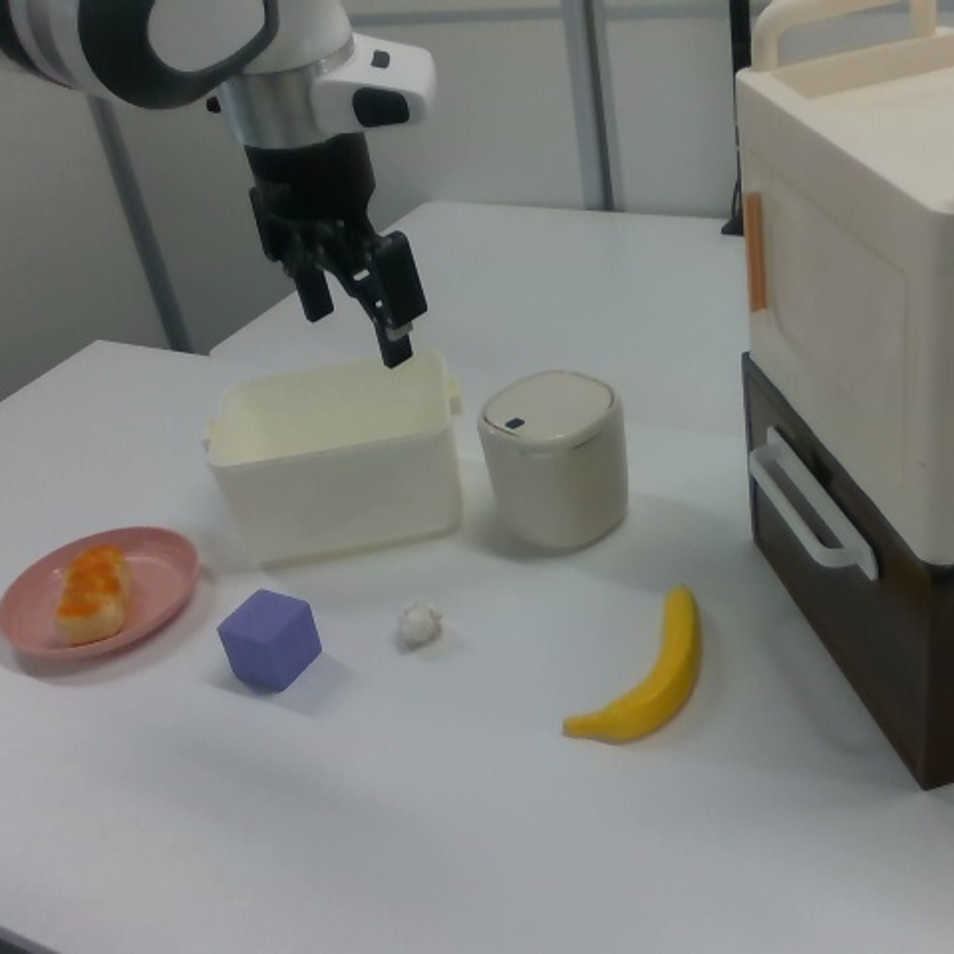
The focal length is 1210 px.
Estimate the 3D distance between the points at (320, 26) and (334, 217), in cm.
11.9
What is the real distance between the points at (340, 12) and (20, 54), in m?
0.18
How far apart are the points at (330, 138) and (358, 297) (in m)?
0.10
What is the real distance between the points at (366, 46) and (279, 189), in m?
0.10
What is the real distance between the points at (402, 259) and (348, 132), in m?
0.09
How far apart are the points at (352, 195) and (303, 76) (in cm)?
8.7
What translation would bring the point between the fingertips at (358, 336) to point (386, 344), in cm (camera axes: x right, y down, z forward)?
2.7, 1.1, -4.6
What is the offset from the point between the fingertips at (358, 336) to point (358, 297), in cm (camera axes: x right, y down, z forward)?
1.2, -1.8, -6.9
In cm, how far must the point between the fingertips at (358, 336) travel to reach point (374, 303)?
7.4
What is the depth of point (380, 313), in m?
0.80
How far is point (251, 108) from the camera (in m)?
0.71
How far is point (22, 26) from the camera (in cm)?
62.4
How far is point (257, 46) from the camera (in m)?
0.66
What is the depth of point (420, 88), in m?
0.72
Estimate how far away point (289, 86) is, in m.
0.70
